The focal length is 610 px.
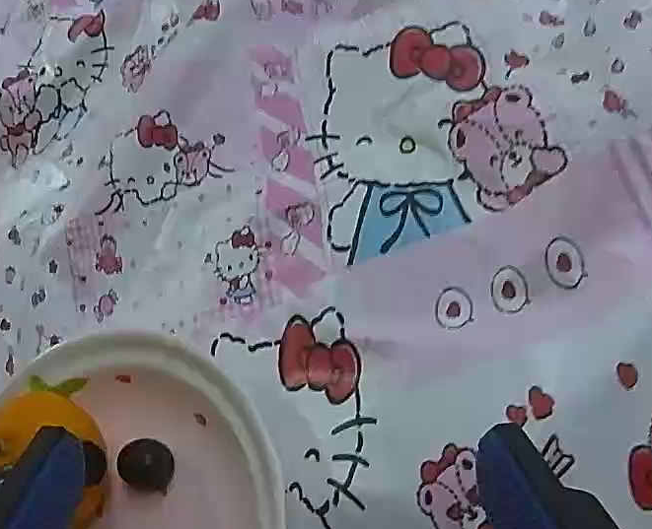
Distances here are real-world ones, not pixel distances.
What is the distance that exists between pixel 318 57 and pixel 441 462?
232 mm

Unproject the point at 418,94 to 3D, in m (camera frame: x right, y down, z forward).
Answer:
(0.045, -0.081, 0.282)

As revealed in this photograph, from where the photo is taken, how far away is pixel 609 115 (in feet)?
0.699

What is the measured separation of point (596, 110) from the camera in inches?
8.57

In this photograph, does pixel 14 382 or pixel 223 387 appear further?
pixel 14 382

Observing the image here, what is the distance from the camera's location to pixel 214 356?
0.265m

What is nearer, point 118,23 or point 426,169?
point 426,169

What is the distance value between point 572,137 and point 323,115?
0.436ft

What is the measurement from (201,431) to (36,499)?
16.2 centimetres

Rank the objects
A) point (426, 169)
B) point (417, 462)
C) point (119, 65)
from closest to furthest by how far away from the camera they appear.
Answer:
point (417, 462) < point (426, 169) < point (119, 65)

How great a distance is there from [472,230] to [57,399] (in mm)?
184

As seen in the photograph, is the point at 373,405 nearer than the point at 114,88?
Yes

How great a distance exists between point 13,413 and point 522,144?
0.244m

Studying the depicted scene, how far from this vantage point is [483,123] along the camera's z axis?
0.833 feet

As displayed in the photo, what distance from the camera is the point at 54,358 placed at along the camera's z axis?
0.278m

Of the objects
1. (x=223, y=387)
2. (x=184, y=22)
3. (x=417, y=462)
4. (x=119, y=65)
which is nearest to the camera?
(x=417, y=462)

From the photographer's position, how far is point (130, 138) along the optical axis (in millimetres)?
325

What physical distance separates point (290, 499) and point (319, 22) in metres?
0.266

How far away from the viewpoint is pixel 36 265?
0.317 metres

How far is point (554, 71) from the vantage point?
24.3 centimetres

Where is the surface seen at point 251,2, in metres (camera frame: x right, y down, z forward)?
(-0.044, -0.162, 0.350)

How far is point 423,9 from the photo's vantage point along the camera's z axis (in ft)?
1.007

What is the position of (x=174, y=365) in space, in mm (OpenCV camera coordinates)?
(-66, 44, 257)
